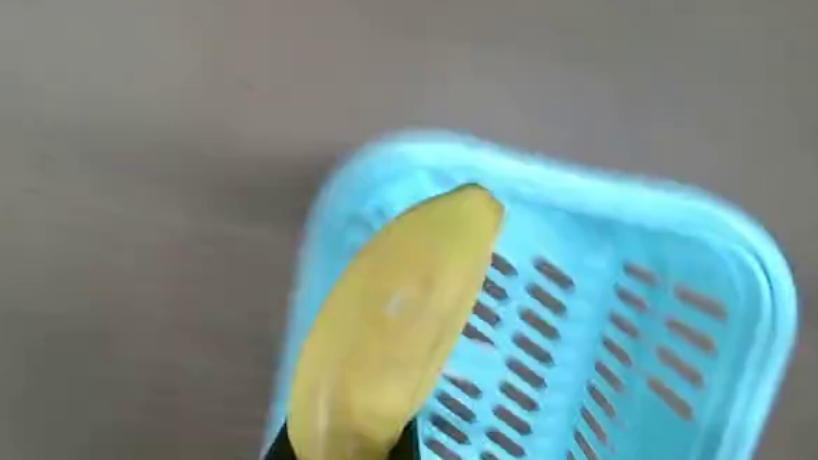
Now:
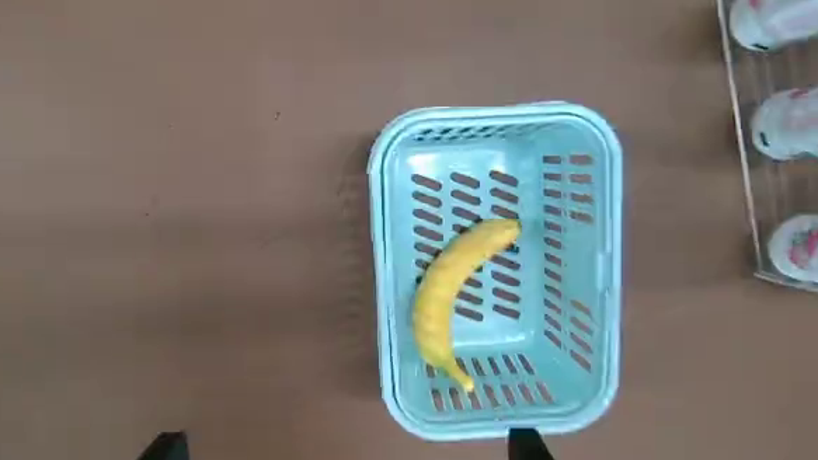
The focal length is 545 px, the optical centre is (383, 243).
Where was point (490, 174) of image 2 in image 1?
[535, 262]
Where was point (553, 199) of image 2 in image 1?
[622, 335]
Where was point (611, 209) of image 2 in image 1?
[740, 422]
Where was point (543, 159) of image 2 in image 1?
[625, 265]
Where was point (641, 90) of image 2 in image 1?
[809, 200]
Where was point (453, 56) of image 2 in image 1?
[531, 69]
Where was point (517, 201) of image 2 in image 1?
[563, 313]
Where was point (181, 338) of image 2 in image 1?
[33, 359]
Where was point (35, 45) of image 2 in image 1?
out of view
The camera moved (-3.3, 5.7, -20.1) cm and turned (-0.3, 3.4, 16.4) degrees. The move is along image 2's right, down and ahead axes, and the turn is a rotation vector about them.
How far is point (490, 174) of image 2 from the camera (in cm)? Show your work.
Match in image 1: (535, 262)
Lens distortion: small
Without the rotation = (535, 262) rotated by (0.3, -3.4, -16.4) degrees = (500, 220)
Parallax in y = 220 - 174 = 46 px
Pixels from centre = 220 - 243 = -23 px
Depth = (focal length × move down - pixels from centre × move ahead) / parallax = (545 × 5.7 - (-23) × (-20.1)) / 46 = (3106.5 - 462.3) / 46 = 2644.2 / 46 = 57.5 cm
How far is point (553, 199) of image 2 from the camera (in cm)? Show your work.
Match in image 1: (622, 335)
Lens distortion: small
Without the rotation = (622, 335) rotated by (0.3, -3.4, -16.4) degrees = (600, 265)
Parallax in y = 265 - 199 = 66 px
Pixels from centre = 265 - 243 = 22 px
Depth = (focal length × move down - pixels from centre × move ahead) / parallax = (545 × 5.7 - 22 × (-20.1)) / 66 = (3106.5 - (-442.2)) / 66 = 3548.7 / 66 = 53.8 cm
